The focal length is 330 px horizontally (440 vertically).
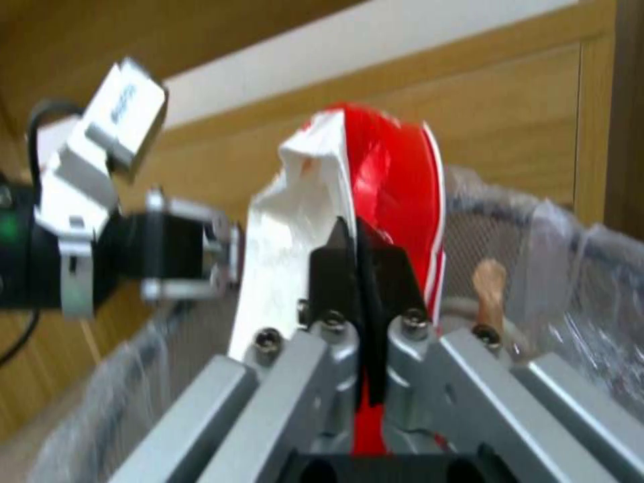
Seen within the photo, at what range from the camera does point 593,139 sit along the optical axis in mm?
230

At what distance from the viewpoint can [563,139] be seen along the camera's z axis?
237mm
